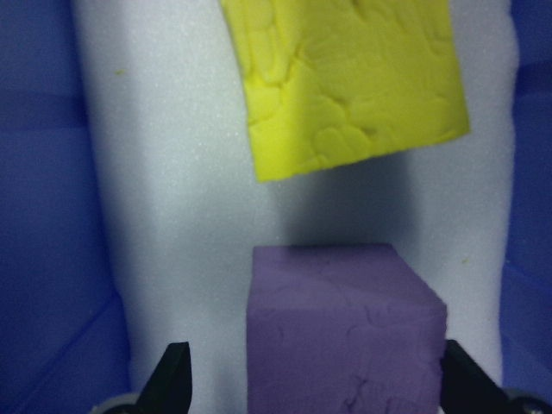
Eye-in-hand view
Operator: Quick check: how far is point 174,186 from point 295,33 in cm?
Robot: 9.0
Operator: Point 295,33 or point 97,156, which one's closer?
Robot: point 295,33
Operator: So how far is point 483,140 from point 509,80 in cm?
Robot: 2.5
